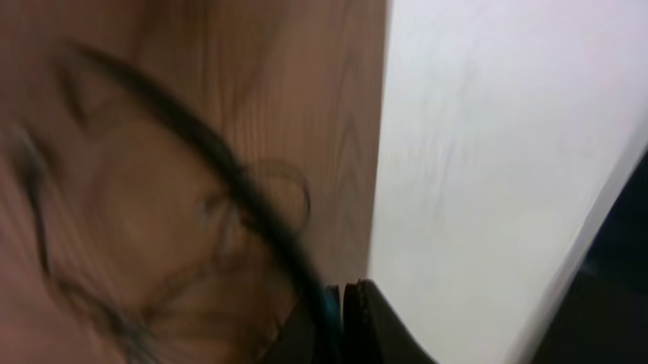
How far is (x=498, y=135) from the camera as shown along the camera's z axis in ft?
1.626

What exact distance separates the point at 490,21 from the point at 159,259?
51.2 cm

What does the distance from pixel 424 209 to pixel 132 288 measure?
49.3 cm

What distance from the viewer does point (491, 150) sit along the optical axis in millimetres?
510

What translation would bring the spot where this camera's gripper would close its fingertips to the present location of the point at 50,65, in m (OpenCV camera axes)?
(-0.197, -0.118, 0.136)

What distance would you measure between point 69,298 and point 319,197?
0.359 m

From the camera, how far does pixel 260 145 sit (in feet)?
1.373

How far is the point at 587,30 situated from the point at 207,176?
47.6 centimetres

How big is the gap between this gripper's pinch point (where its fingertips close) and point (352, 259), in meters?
0.678

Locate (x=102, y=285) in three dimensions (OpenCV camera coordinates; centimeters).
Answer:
(-22.0, 10.0, 31.8)

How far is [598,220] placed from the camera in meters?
0.462

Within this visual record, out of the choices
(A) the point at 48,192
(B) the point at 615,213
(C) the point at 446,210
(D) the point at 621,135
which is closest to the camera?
(A) the point at 48,192

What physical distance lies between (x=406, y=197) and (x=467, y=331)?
1.066ft

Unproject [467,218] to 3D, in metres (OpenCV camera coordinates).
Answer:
(0.250, 0.064, 0.586)

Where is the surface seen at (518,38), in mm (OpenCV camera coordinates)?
(252, -191, 429)

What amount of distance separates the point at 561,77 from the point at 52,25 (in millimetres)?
529

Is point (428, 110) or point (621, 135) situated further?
point (428, 110)

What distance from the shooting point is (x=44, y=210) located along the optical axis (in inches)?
10.20

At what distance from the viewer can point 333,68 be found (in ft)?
1.565

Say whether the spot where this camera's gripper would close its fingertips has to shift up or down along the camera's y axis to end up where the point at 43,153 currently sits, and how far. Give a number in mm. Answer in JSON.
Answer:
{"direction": "up", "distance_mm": 57}

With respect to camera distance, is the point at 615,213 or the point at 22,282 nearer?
the point at 22,282

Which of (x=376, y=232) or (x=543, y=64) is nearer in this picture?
(x=543, y=64)

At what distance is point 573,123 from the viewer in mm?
429

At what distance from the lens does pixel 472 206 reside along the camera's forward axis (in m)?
0.570

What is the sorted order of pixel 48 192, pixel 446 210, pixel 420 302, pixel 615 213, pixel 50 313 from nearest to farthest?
pixel 48 192 → pixel 50 313 → pixel 615 213 → pixel 446 210 → pixel 420 302

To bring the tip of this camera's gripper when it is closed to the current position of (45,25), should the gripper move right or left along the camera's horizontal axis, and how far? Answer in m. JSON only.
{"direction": "left", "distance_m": 0.192}

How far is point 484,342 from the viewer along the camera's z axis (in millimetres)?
681
